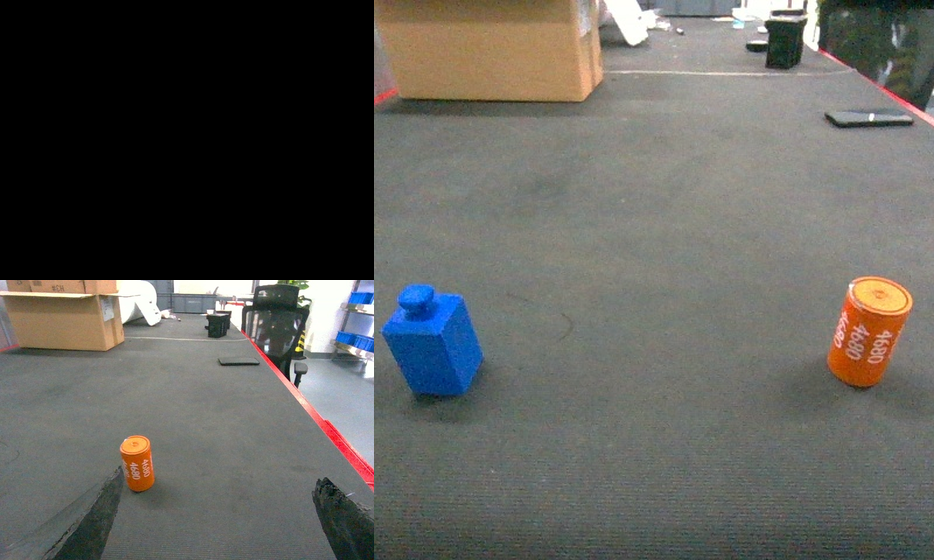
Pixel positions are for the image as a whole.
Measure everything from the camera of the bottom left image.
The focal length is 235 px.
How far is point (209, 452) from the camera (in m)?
0.470
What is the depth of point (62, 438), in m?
0.503
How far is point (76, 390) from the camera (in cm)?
73.2
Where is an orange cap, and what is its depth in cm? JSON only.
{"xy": [137, 463], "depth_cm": 34.3}
